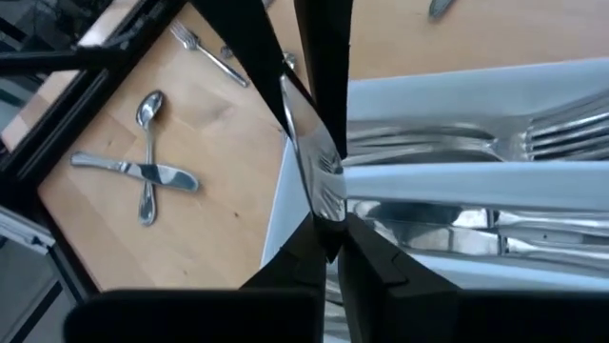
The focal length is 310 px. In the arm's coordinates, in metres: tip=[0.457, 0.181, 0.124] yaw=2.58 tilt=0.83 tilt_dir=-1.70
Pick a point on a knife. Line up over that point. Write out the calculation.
Knife: at (309, 143)
Going straight down, the gripper lands at: (334, 223)
Gap right in the image ≈ 0.005 m, ignoring height (the point only appears left of the landing spot because of the viewpoint)
Gap up in the image ≈ 0.017 m
Image right, in the arm's axes = (cos(yaw), sin(yaw)) = (cos(2.58), sin(2.58)) = (-0.846, 0.533)
Image up, in the arm's axes = (-sin(yaw), cos(yaw)) = (-0.533, -0.846)
Move = gap right * image right + gap up * image up = 0.005 * (-0.846, 0.533) + 0.017 * (-0.533, -0.846) = (-0.013, -0.012) m
Target = tip + move = (0.457, 0.181) + (-0.013, -0.012) = (0.444, 0.169) m
Distance to move = sqrt((-0.013)^2 + (-0.012)^2) = 0.018 m
Already lined up (within 0.02 m)? 0.018 < 0.02, so yes
